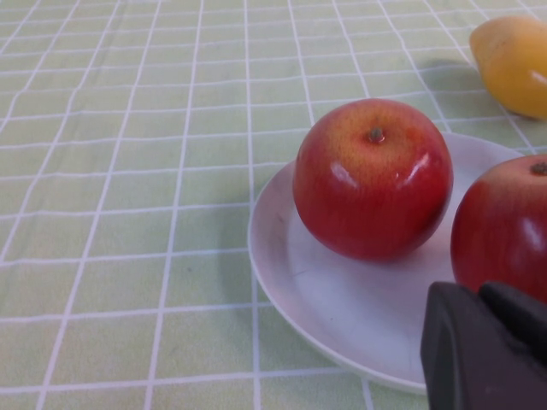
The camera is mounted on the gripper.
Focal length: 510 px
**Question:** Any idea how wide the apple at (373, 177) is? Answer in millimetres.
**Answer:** 75 millimetres

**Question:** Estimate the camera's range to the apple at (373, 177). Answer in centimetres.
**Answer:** 23.2 centimetres

